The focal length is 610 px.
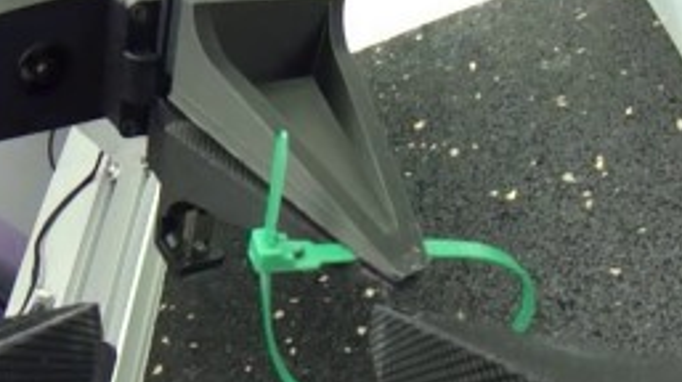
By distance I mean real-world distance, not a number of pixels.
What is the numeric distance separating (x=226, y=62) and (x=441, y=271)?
0.20 meters

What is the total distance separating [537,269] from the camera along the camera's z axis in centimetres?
28.1

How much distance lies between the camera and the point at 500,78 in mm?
361

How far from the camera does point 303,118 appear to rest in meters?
0.16

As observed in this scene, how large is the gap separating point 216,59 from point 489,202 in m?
0.21

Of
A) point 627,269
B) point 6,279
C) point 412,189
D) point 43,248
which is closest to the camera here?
point 627,269

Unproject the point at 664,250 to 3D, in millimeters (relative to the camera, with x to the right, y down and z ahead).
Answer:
(151, 29, 250)

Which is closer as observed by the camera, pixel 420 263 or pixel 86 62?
pixel 420 263

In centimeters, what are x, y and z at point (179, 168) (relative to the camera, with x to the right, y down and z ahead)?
(-4.4, -0.6, 16.2)

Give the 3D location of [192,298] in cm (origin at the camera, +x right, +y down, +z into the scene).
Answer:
(-9.6, 7.1, 38.4)

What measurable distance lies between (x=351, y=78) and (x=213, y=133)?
4.1cm

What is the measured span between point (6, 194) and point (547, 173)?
148.2 cm

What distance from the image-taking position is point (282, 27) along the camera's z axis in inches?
6.21

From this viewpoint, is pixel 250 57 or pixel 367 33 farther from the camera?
pixel 367 33

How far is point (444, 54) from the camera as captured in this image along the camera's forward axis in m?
0.40

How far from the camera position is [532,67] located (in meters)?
0.35

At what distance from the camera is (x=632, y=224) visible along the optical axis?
266 millimetres

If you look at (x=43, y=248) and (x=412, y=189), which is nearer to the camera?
(x=412, y=189)

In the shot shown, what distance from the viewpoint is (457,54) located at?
39.1cm

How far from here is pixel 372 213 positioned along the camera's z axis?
0.456ft

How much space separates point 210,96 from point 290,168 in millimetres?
28

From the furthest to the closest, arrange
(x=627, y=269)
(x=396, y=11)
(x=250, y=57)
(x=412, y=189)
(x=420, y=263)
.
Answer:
1. (x=396, y=11)
2. (x=412, y=189)
3. (x=627, y=269)
4. (x=250, y=57)
5. (x=420, y=263)
